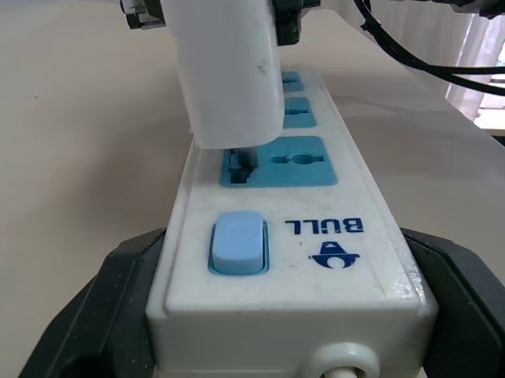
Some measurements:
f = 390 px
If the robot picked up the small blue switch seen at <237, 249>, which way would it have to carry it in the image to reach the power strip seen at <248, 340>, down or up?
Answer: down
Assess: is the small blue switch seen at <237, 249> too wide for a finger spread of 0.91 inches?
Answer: no
